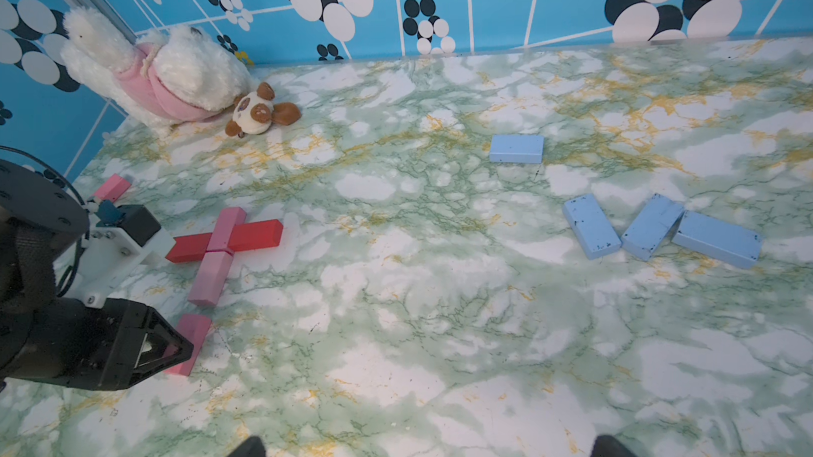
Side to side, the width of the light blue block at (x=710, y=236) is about 1.3in.
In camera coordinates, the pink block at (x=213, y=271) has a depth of 15.7in.
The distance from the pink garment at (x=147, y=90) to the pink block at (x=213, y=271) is 11.7in.
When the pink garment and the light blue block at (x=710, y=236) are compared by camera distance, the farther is the pink garment.
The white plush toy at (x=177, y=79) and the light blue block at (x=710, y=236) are 25.8in apart.
